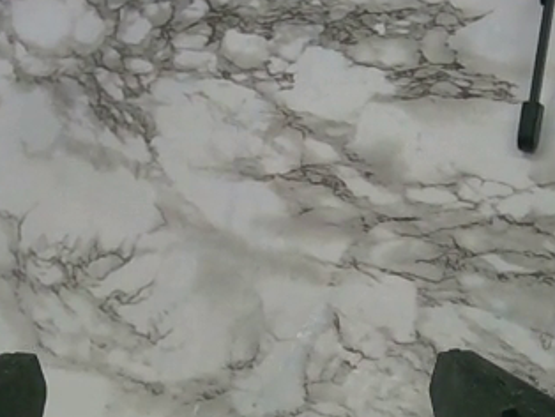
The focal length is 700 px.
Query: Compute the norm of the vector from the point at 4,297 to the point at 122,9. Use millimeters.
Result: 212 mm.
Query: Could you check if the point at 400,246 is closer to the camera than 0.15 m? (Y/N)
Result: N.
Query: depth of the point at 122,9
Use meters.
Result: 0.487 m.
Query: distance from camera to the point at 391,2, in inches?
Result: 15.5 in.
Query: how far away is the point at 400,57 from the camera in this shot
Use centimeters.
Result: 37.5 cm.
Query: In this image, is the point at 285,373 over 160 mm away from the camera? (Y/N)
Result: Y.
